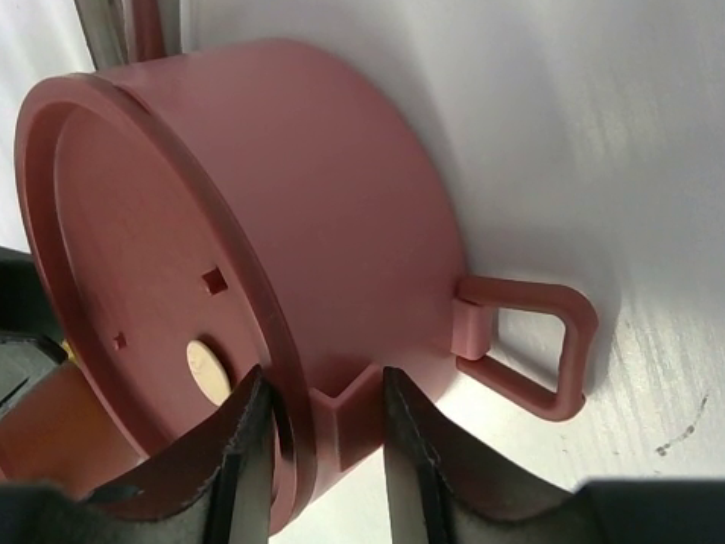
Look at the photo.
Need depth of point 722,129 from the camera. approximately 0.114 m
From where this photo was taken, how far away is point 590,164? approximately 0.134 m
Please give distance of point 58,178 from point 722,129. approximately 0.188 m
